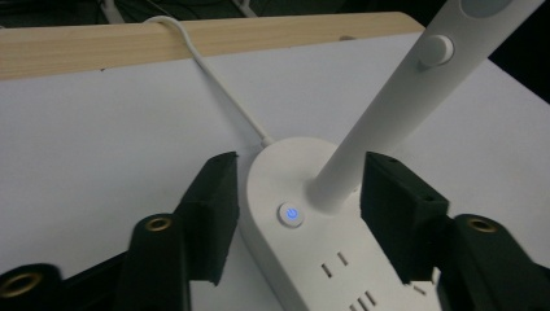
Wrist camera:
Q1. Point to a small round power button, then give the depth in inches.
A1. <291, 215>, 6 in

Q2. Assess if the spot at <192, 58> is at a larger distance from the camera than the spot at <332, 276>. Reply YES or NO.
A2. YES

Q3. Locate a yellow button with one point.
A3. No yellow button in view

